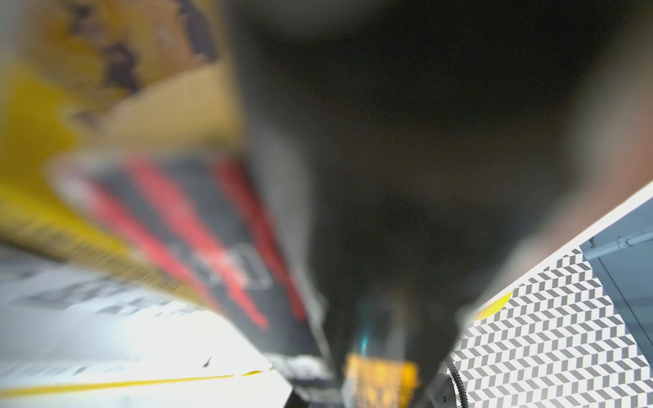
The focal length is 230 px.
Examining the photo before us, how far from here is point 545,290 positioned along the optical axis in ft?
2.180

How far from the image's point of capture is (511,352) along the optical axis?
0.639 m

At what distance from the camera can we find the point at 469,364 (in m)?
0.661

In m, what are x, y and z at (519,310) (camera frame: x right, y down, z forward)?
(0.522, 0.261, 0.668)

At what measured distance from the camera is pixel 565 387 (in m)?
0.571

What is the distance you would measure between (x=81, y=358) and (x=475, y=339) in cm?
82.7

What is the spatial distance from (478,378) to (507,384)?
0.068m

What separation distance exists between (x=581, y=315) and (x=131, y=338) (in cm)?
92.8

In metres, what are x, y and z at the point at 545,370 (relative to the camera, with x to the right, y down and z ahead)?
(0.537, 0.382, 0.598)

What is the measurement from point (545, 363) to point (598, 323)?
169mm

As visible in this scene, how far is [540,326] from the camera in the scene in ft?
2.093

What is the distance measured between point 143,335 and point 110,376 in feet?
0.080

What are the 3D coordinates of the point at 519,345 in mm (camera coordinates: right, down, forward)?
(498, 342, 638)

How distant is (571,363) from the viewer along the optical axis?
1.921 feet

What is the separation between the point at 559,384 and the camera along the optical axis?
0.577m

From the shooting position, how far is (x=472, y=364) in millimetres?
659

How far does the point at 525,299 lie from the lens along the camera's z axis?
0.674 meters
